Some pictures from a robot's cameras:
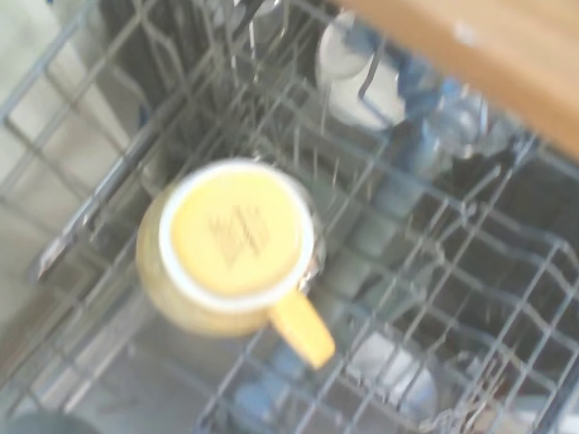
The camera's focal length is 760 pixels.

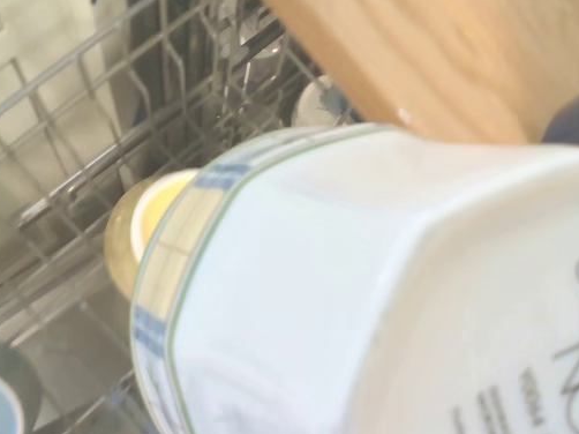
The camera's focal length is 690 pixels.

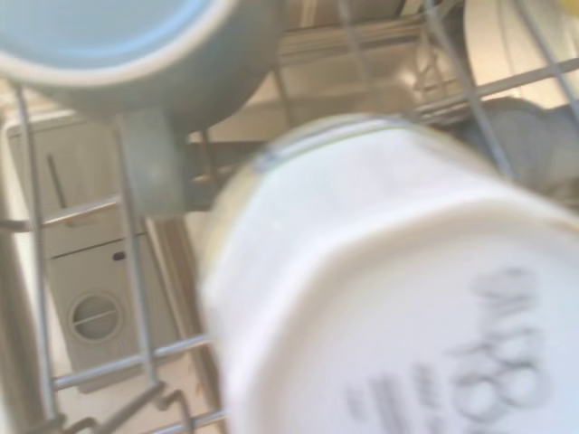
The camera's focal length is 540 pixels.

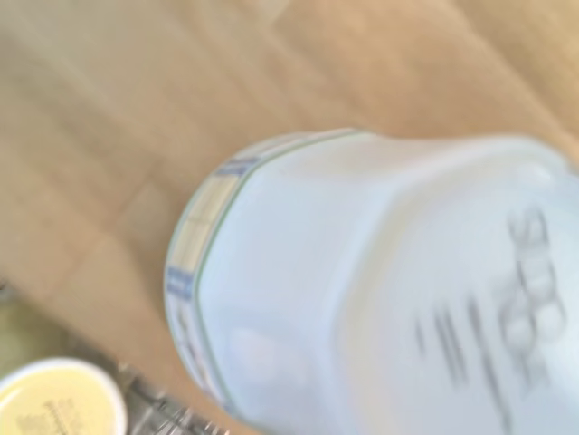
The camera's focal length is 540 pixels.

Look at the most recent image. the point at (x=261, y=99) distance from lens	16.5 cm.
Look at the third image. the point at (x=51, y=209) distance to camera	38.5 cm.
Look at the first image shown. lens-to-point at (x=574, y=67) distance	24.0 cm.
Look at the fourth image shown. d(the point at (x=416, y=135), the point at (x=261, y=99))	5.5 cm.
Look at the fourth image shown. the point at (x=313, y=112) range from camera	17.1 cm.
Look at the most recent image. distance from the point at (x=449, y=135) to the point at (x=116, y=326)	12.5 cm.
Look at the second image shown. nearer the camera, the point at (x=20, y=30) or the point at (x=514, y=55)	The point at (x=514, y=55).
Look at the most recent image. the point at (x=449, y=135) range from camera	19.0 cm.
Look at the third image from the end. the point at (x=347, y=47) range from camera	29.8 cm.
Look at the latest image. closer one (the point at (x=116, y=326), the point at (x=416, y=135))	The point at (x=116, y=326).
